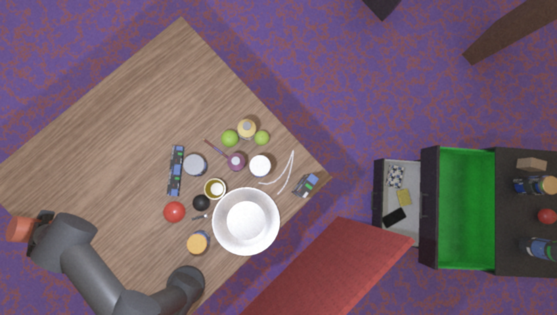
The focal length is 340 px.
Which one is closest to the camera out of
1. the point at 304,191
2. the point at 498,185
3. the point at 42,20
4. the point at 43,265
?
the point at 43,265

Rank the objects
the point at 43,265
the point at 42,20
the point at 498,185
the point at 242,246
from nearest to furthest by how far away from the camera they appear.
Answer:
the point at 43,265 < the point at 242,246 < the point at 498,185 < the point at 42,20

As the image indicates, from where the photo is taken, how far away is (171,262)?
4.367 feet

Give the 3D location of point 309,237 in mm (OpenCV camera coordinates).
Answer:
(188, 495, 2113)

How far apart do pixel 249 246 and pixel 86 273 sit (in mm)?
627

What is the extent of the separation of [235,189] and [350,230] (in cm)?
69.8

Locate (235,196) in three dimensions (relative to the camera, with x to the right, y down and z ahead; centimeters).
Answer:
(-17.0, 15.5, 136.2)

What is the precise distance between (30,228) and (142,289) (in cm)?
47.4

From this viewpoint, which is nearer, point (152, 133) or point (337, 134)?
point (152, 133)

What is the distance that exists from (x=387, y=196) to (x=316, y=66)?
94.3cm

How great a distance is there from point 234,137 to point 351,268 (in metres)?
0.692

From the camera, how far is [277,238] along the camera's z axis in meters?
2.095

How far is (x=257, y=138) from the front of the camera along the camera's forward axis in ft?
4.444

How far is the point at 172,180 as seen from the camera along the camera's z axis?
1321mm

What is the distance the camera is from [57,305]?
6.390ft

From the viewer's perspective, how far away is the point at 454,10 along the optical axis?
7.697ft

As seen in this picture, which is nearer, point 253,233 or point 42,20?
point 253,233

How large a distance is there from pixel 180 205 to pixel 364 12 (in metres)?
1.780

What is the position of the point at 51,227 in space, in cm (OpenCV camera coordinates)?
(-57.1, 17.6, 86.4)

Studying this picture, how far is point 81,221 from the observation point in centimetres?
93.4

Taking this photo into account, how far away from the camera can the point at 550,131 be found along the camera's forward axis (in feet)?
7.640

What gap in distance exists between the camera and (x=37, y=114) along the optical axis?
6.670ft
